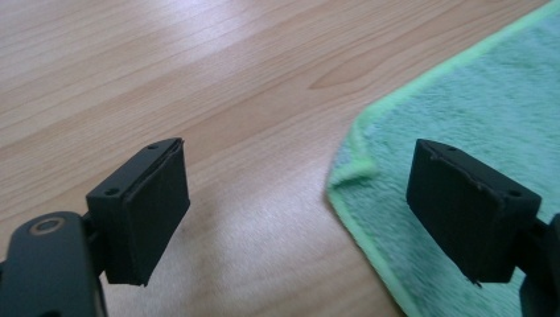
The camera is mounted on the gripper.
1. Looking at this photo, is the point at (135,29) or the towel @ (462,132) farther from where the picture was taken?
the point at (135,29)
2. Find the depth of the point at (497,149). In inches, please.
4.9 inches
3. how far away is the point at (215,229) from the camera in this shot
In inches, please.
4.3 inches
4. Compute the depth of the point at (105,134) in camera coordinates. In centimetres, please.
12.9 centimetres
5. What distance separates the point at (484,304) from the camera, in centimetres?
9.7 centimetres
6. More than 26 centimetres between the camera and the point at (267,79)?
no
